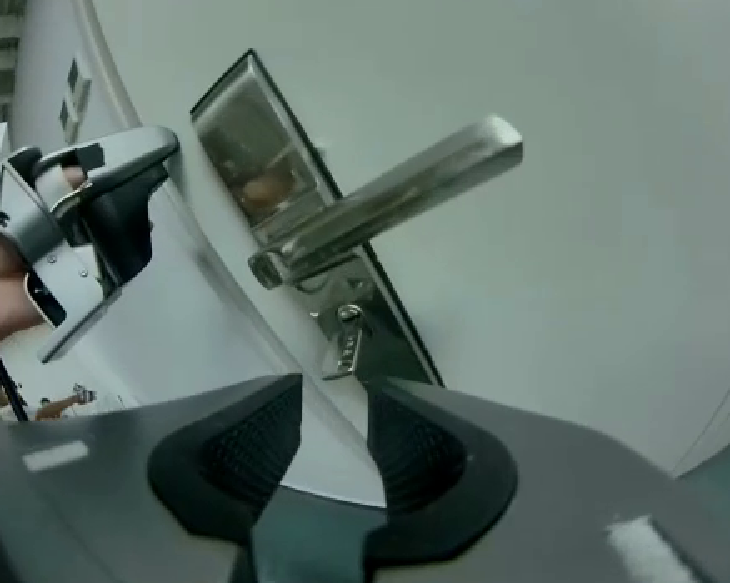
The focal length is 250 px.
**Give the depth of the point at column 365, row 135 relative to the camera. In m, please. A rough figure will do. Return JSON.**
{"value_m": 0.13}

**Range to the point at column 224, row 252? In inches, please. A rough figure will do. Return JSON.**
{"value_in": 8}

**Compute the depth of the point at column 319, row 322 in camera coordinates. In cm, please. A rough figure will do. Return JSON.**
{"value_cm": 21}

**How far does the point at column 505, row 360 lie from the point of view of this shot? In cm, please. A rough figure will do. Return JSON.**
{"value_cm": 20}

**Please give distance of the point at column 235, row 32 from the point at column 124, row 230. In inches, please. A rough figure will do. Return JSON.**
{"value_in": 7}

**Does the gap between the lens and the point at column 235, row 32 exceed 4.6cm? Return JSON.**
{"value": true}

